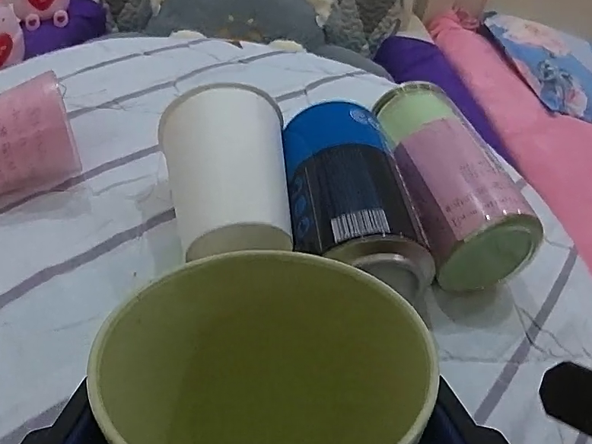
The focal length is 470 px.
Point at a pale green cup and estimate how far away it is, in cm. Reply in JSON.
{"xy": [264, 391], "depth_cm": 14.1}
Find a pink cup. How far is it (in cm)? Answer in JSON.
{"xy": [14, 141], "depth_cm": 22.9}
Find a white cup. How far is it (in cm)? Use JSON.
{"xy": [222, 134], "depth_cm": 22.4}
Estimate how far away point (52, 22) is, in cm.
73.2
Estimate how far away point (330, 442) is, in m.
0.139
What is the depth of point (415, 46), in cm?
86.3
